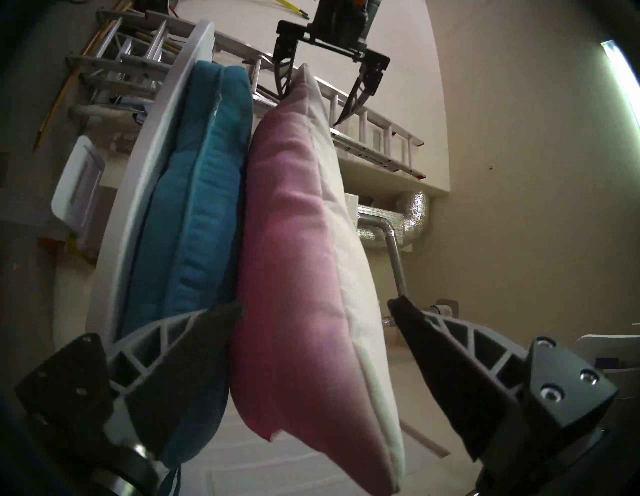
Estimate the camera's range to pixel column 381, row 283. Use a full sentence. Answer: The range from the camera to pixel column 381, row 283 is 9.4 ft.
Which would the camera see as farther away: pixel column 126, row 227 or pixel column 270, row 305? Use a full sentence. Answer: Between pixel column 126, row 227 and pixel column 270, row 305, the object deeper in the scene is pixel column 126, row 227.
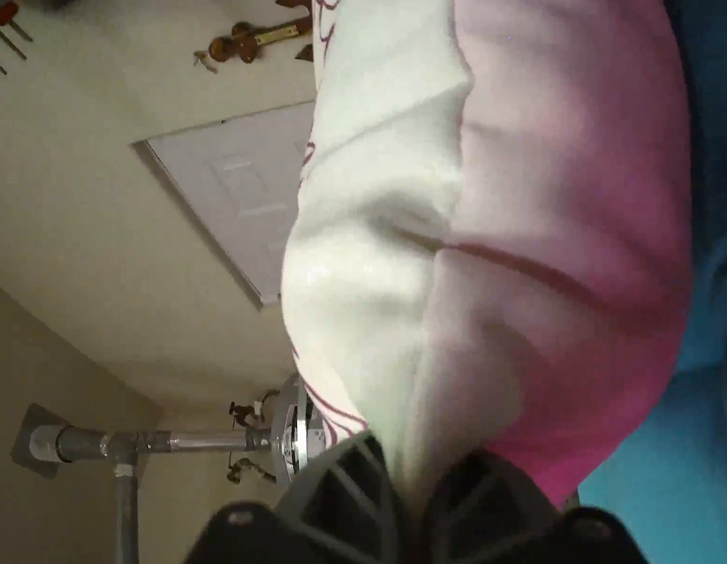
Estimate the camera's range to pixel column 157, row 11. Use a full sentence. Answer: The range from the camera to pixel column 157, row 11 is 3.3 ft.
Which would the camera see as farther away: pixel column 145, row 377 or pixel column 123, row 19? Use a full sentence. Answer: Between pixel column 145, row 377 and pixel column 123, row 19, the object deeper in the scene is pixel column 145, row 377.
